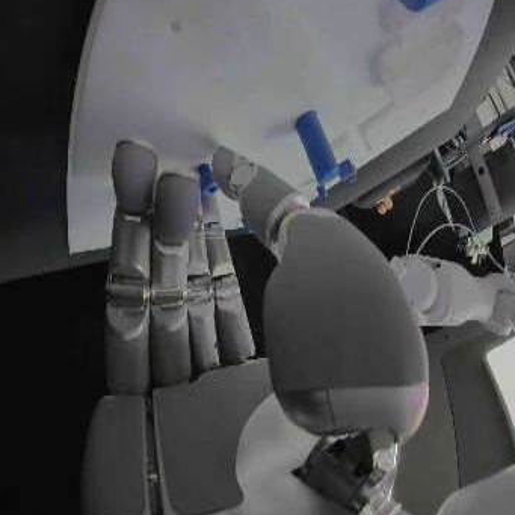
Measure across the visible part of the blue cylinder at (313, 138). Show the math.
True size ≈ 3.9 cm
Endpoints: (304, 114), (330, 179)
Apparent size = √((330 − 304)² + (179 − 114)²) = 70 px
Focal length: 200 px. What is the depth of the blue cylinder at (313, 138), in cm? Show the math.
Distance from the camera = focal length × true size ÷ apparent size = 200 × 3.9 ÷ 70 = 11.1 cm
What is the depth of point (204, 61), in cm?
6.9
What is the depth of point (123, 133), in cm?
7.9
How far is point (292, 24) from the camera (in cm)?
7.0
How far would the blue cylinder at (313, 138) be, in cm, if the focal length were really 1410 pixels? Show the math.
Distance from the camera = focal length × true size ÷ apparent size = 1410 × 3.9 ÷ 70 = 78.6 cm
